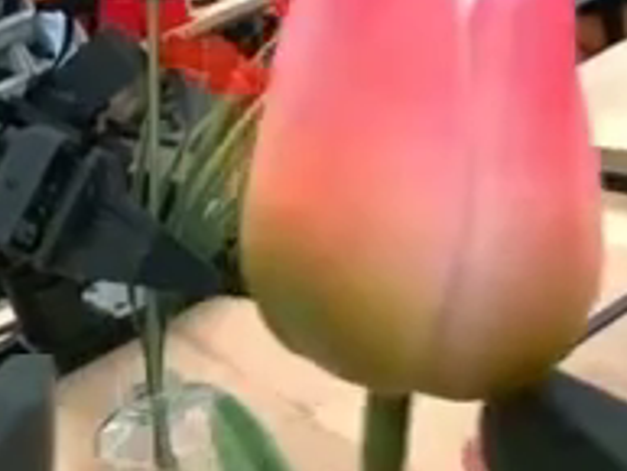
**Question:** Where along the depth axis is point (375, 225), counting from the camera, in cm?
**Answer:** 9.3

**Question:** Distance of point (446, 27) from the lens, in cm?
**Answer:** 9.4

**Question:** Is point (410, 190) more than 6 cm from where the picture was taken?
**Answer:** yes

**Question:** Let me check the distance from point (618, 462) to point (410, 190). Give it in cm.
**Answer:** 2.7

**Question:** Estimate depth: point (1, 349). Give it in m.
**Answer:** 0.778

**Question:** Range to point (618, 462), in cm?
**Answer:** 8.4

